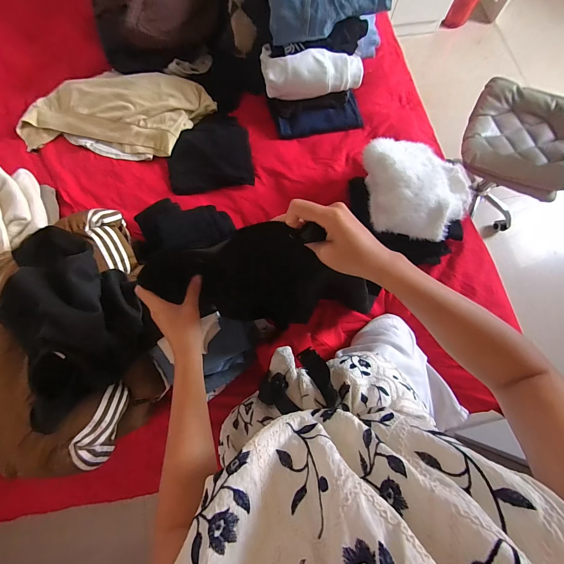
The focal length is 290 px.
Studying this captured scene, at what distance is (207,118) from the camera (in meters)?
0.970

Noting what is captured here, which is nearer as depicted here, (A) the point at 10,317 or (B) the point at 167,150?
(A) the point at 10,317

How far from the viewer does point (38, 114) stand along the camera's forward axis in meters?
0.914

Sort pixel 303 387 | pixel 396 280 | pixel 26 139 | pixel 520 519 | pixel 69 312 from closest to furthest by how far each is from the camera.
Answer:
pixel 520 519
pixel 396 280
pixel 303 387
pixel 69 312
pixel 26 139

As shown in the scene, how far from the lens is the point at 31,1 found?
1.049m

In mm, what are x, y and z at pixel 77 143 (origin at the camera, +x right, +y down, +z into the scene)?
(-639, -433, 919)

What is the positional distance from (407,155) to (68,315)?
0.870m

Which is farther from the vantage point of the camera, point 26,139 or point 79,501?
point 26,139

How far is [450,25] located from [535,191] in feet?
4.753

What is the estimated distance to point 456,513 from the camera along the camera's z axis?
16.2cm

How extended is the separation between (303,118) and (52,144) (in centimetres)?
79.7

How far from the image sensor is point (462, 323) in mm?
301

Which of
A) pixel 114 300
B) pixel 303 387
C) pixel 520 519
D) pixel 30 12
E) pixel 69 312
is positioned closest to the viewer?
pixel 520 519

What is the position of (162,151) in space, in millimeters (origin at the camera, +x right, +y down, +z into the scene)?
(-371, -407, 916)

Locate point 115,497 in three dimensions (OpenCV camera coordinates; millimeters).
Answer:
(-413, 535, 729)

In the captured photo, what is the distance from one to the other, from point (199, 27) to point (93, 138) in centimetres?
51.6

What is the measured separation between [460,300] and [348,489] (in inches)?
8.54

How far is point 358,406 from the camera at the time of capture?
0.377 meters

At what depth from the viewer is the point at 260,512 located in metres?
0.210

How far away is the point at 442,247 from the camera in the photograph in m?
0.838

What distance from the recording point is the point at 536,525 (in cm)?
15.8

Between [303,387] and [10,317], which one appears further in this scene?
[10,317]

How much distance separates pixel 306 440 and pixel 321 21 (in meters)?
1.020
